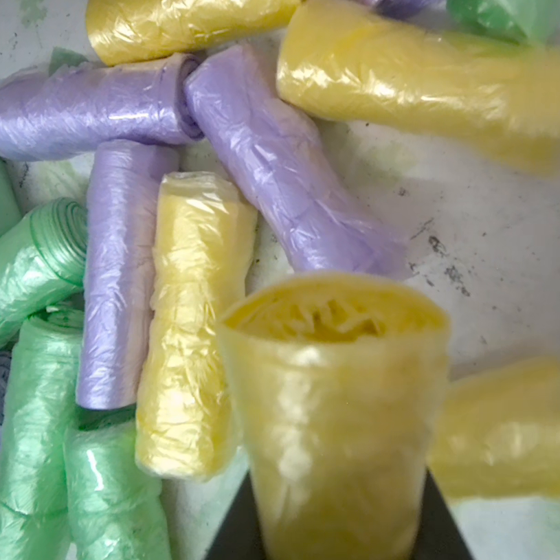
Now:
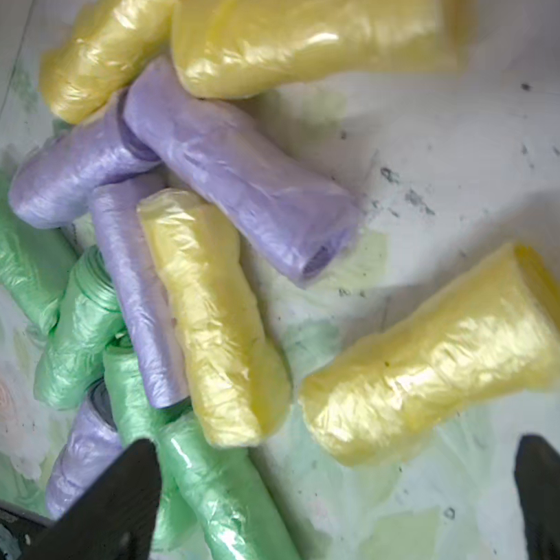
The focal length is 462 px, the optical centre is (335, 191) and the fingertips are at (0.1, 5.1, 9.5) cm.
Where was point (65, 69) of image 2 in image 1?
[132, 6]
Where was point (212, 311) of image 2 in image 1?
[209, 317]
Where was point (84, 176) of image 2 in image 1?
[105, 122]
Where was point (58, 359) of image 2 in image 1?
out of view
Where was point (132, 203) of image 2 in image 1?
[151, 170]
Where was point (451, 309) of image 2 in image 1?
[482, 394]
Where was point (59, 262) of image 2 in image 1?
out of view
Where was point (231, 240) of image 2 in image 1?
[248, 250]
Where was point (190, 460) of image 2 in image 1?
[103, 482]
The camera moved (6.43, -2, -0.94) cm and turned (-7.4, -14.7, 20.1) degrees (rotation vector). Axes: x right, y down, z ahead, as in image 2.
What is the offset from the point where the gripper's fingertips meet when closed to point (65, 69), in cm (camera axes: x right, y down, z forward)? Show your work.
Same point in image 1: (132, 6)
Lens distortion: small
Without the rotation = (132, 6) rotated by (7.4, 14.7, -20.1) degrees = (196, 14)
Shift in x = 196 − 65 = 131 px
Pixels from centre = 196 − 335 = -139 px
Depth = (focal length × move right − pixels from centre × move ahead) / shift = (462 × 6.43 − (-139) × (-0.94)) / 131 = (2970.66 − 130.66) / 131 = 2840 / 131 = 21.7 cm
Right of the camera ≈ -12.7 cm
Down from the camera ≈ -5.4 cm
Offset = (right, down, depth) − fingertips = (-12.7, -5.4, 21.7) − (0.1, 5.1, 9.5) = (-12.8, -10.5, 12.2) cm
Is that point where the fingertips would close? no
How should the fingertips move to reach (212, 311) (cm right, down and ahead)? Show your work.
Same point in image 1: (209, 317)
Lens distortion: small
Without the rotation = (209, 317) rotated by (7.4, 14.7, -20.1) degrees = (368, 267)
Shift in x = 368 − 212 = 156 px
Pixels from centre = 368 − 335 = 33 px
Depth = (focal length × move right − pixels from centre × move ahead) / shift = (462 × 6.43 − 33 × (-0.94)) / 156 = (2970.66 − (-31.02)) / 156 = 3001.68 / 156 = 19.2 cm
Right of the camera ≈ -5.1 cm
Down from the camera ≈ 4.6 cm
Offset = (right, down, depth) − fingertips = (-5.1, 4.6, 19.2) − (0.1, 5.1, 9.5) = (-5.2, -0.5, 9.7) cm
Is that point where the fingertips would close? no
